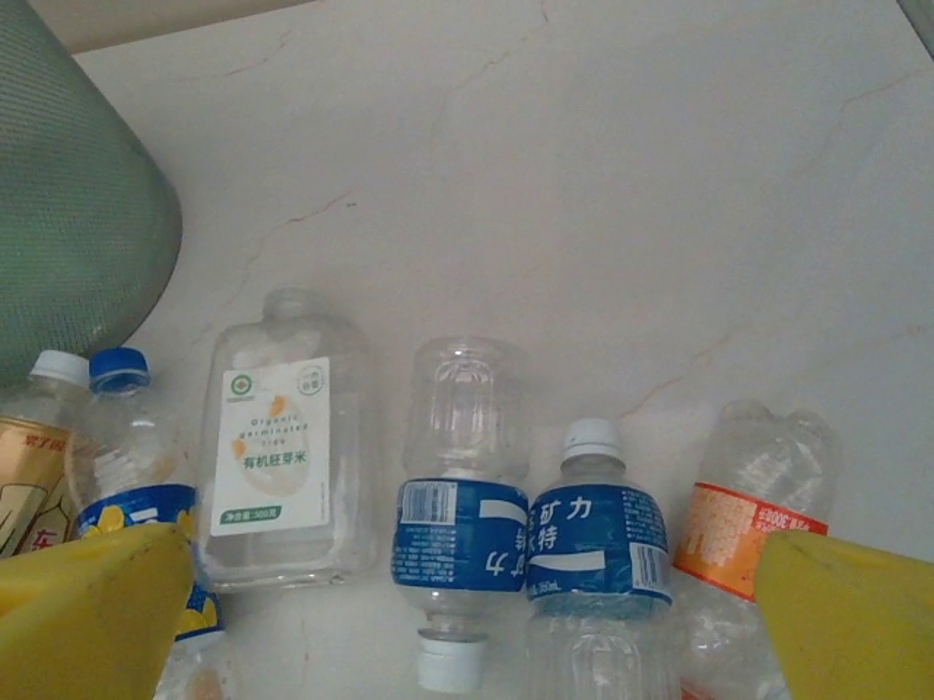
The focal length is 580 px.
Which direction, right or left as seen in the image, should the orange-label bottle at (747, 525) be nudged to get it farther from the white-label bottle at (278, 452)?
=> right
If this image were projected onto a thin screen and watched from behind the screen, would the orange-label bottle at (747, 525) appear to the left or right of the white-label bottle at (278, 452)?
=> left
